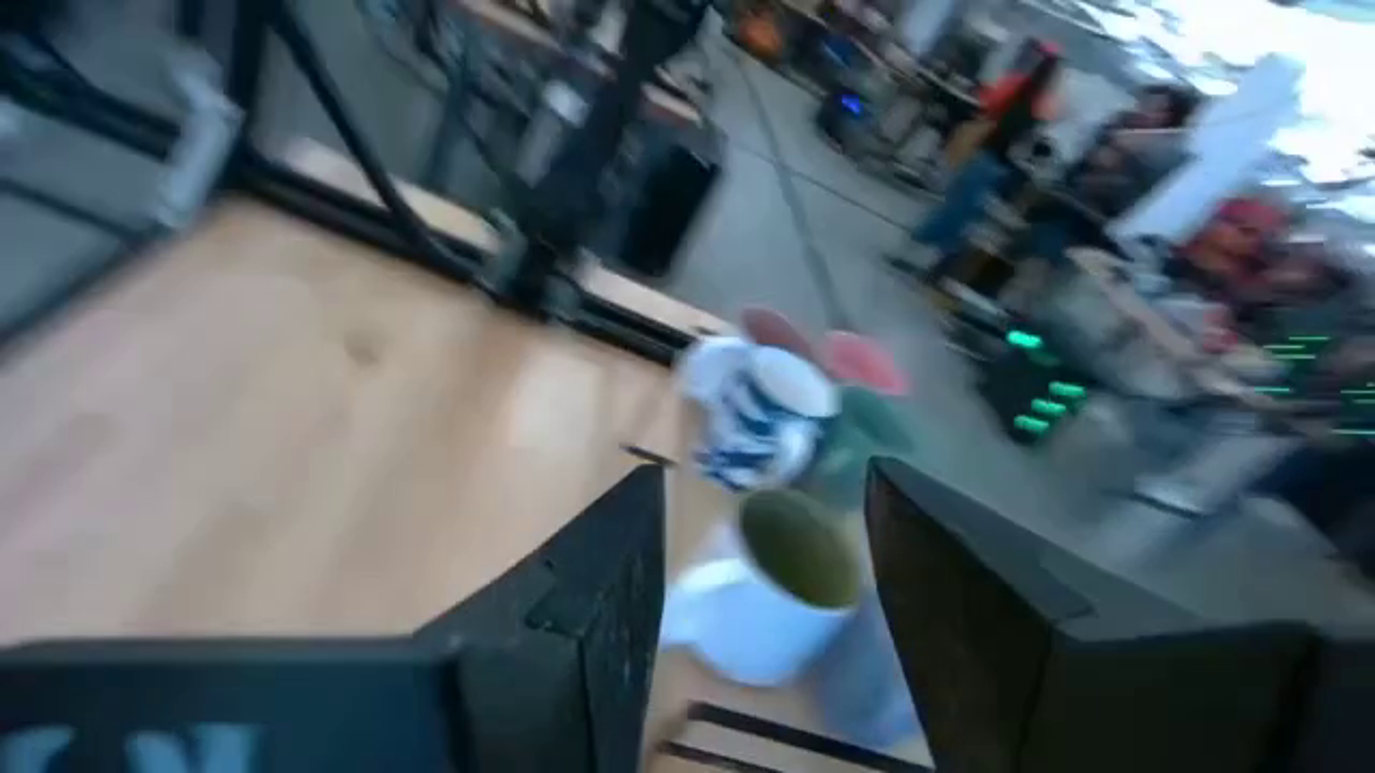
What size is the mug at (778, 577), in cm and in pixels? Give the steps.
Actual size ≈ 12.5 cm
Opposite edges: (709, 667), (828, 514)
Size in pixels = √((828 − 709)² + (667 − 514)²) = 194 px
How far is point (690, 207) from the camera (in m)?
3.010
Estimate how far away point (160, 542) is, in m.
0.488
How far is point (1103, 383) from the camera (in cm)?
344.0
